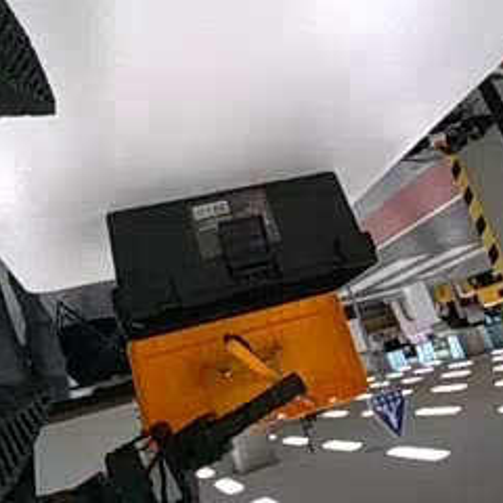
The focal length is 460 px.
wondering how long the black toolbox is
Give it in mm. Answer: 327
